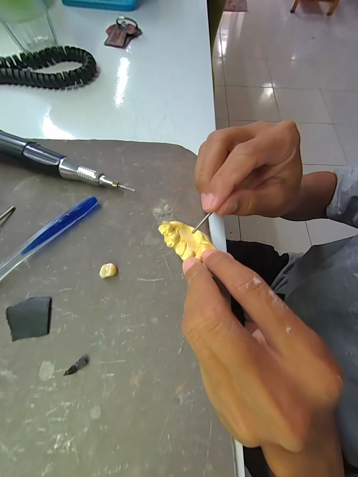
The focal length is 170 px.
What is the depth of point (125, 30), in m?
0.252
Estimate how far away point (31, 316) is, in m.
0.128
